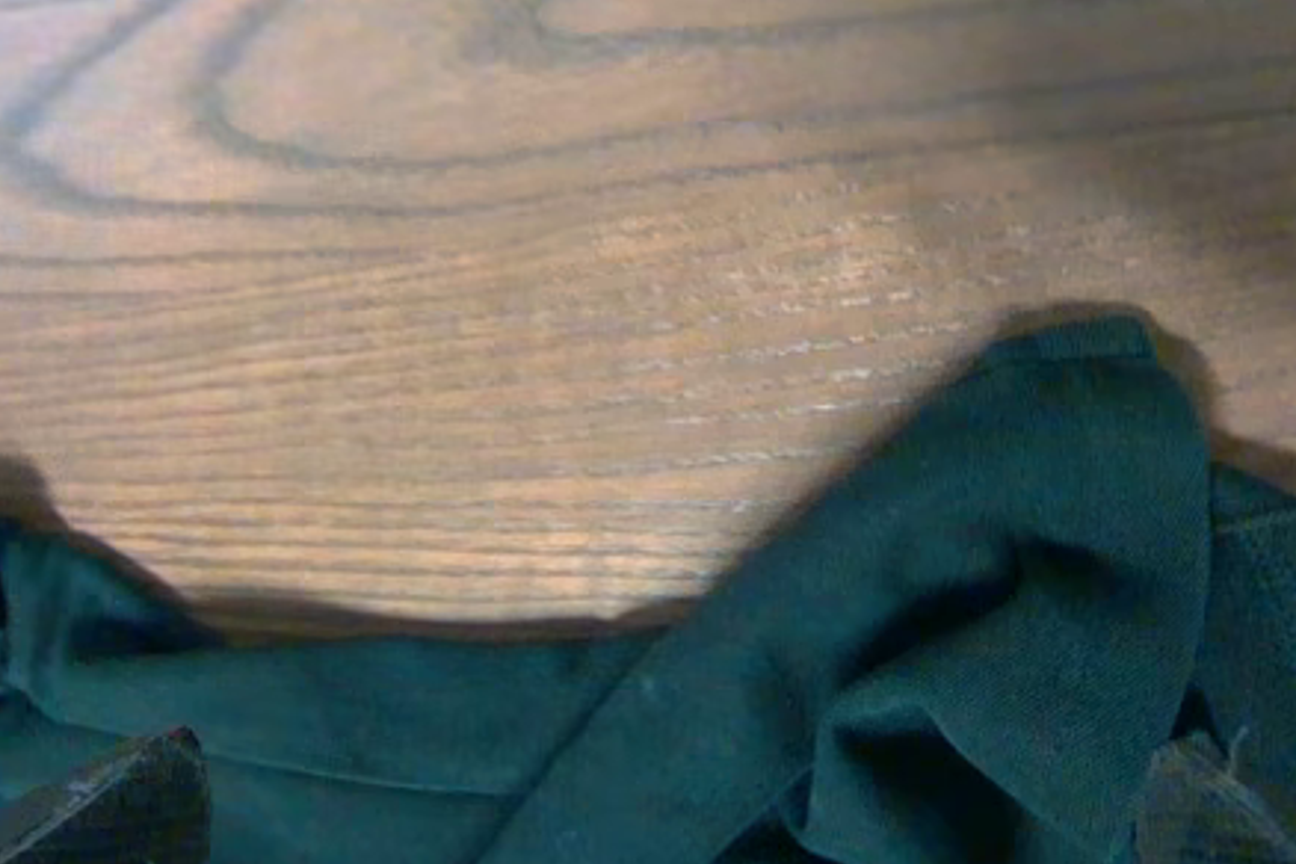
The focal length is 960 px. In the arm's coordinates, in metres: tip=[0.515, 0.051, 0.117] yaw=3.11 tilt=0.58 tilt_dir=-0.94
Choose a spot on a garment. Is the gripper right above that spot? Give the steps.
Garment: at (791, 794)
Where the gripper would land: (870, 649)
Gap right in the image ≈ -0.018 m
Gap up in the image ≈ -0.033 m
Image right, in the arm's axes = (cos(yaw), sin(yaw)) = (cos(3.11), sin(3.11)) = (-1.000, 0.032)
Image up, in the arm's axes = (-sin(yaw), cos(yaw)) = (-0.032, -1.000)
Move = gap right × image right + gap up × image up = -0.018 × (-1.000, 0.032) + (-0.033) × (-0.032, -1.000) = (0.019, 0.032) m
Goal = tip + move = (0.515, 0.051) + (0.019, 0.032) = (0.534, 0.083) m
Length of the move = √(0.019² + 0.032²) = 0.037 m
Lined up (within 0.02 m)? 0.037 ≥ 0.02, so no
